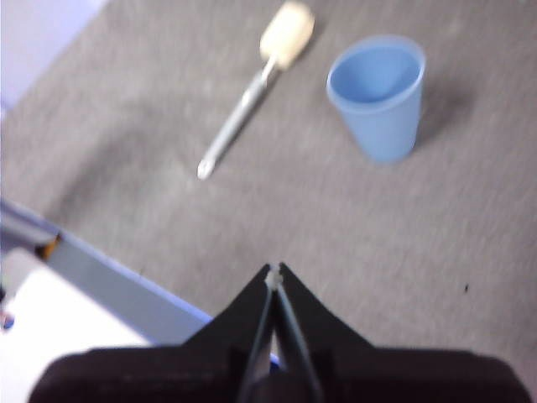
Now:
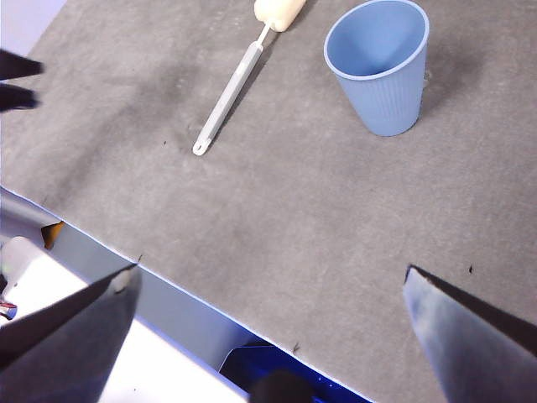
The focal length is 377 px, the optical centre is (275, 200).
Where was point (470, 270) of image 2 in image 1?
[465, 289]
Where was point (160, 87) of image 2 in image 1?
[168, 112]
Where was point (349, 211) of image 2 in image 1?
[349, 231]
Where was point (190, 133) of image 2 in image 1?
[195, 155]
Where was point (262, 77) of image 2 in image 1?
[267, 106]
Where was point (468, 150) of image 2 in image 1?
[462, 177]
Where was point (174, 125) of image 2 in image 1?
[179, 148]
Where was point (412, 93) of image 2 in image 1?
[410, 121]
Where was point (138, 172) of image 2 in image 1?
[143, 191]
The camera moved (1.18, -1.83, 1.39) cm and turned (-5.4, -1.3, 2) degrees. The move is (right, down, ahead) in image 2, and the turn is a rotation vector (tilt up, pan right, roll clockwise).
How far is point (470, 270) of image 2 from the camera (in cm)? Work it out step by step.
Same point in image 1: (465, 289)
Lens distortion: small
With the camera's turn undone = (465, 289) rotated by (5.4, 1.3, -2) degrees = (475, 246)
Parallax in y = 246 - 270 = -24 px
Pixels from centre = 246 - 200 = 46 px
Depth = (focal length * move down - pixels from centre * move ahead) / parallax = (377 * (-1.83) - 46 * 1.39) / (-24) = (-689.91 - 63.94) / (-24) = -753.85 / (-24) = 31.4 cm
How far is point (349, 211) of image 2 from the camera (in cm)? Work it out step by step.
Same point in image 1: (349, 231)
Lens distortion: small
With the camera's turn undone = (349, 231) rotated by (5.4, 1.3, -2) degrees = (358, 193)
Parallax in y = 193 - 211 = -18 px
Pixels from centre = 193 - 200 = -7 px
Depth = (focal length * move down - pixels from centre * move ahead) / parallax = (377 * (-1.83) - (-7) * 1.39) / (-18) = (-689.91 - (-9.73)) / (-18) = -680.18 / (-18) = 37.8 cm
